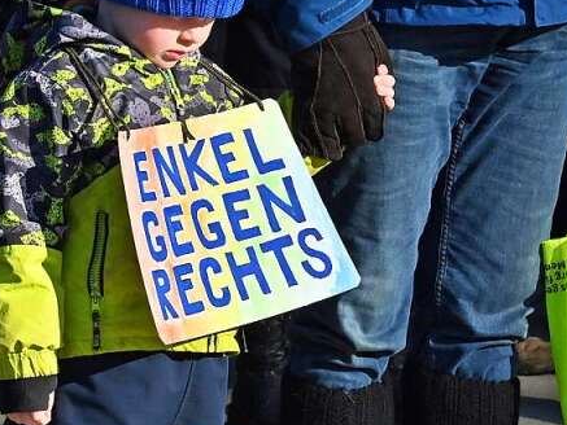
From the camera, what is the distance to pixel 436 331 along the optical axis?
845cm

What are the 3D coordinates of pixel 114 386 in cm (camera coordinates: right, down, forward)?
(-26, 26, 747)

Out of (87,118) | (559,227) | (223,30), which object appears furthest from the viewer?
(559,227)

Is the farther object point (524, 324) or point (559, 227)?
point (559, 227)

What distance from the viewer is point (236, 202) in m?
7.52

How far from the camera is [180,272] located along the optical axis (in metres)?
7.35

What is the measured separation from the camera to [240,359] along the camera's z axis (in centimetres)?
1268

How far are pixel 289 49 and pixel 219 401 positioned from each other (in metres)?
0.56

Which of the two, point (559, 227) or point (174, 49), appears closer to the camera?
point (174, 49)

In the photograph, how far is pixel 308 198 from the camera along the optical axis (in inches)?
298

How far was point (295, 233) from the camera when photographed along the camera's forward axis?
24.7 feet

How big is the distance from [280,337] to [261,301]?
5.31m

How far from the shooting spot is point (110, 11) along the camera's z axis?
7587 millimetres

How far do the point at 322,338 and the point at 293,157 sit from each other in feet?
2.18

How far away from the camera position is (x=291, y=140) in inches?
297

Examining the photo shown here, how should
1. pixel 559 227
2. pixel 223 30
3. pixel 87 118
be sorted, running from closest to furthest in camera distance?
pixel 87 118 < pixel 223 30 < pixel 559 227

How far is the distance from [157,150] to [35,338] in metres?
0.37

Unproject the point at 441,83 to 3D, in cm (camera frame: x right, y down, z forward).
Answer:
(26, -21, 804)

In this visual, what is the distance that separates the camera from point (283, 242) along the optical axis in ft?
24.7

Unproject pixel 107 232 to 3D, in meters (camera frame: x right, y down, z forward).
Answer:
(-0.27, 0.03, 7.45)

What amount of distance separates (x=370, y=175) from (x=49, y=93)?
0.76m

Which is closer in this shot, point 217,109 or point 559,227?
point 217,109

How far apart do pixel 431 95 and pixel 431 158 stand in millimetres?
119
